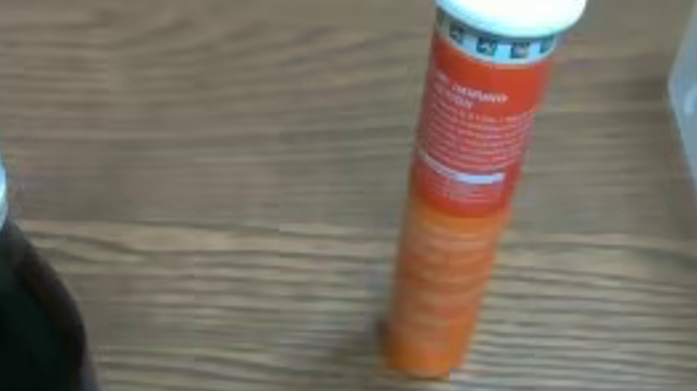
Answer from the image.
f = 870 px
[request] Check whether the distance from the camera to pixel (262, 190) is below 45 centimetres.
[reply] Yes.
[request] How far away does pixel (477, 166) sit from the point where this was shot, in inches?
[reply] About 8 inches from the camera.
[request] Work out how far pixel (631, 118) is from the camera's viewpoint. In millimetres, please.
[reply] The camera is 361 millimetres from pixel (631, 118).
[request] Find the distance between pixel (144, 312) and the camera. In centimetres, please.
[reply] 28 centimetres.
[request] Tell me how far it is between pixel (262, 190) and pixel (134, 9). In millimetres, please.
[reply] About 124 millimetres apart.
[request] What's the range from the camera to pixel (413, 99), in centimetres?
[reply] That's 36 centimetres.
